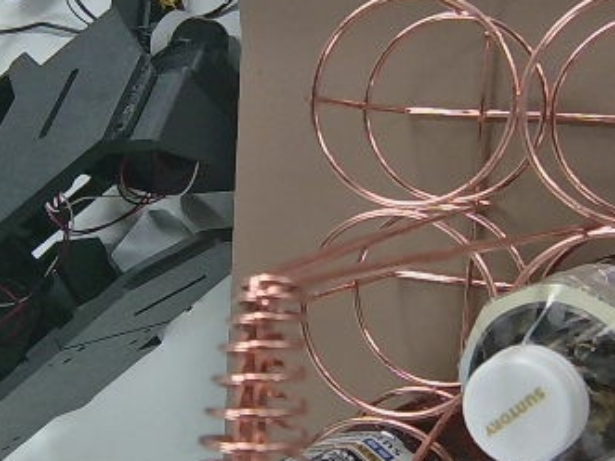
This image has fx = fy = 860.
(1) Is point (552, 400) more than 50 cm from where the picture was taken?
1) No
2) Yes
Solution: 1
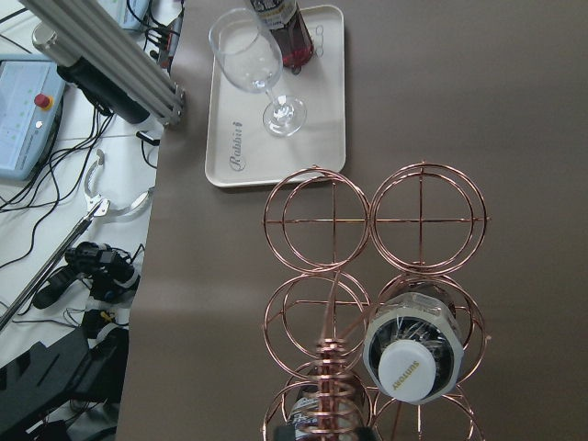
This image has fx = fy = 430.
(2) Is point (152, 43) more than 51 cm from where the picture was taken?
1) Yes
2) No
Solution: 1
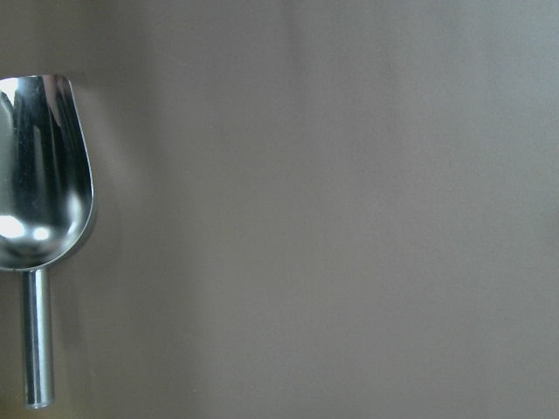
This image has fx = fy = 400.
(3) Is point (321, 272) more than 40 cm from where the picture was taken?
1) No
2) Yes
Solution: 1
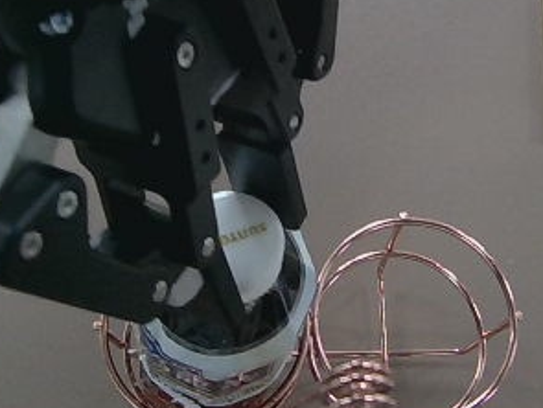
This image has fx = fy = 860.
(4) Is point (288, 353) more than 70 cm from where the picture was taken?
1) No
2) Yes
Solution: 1
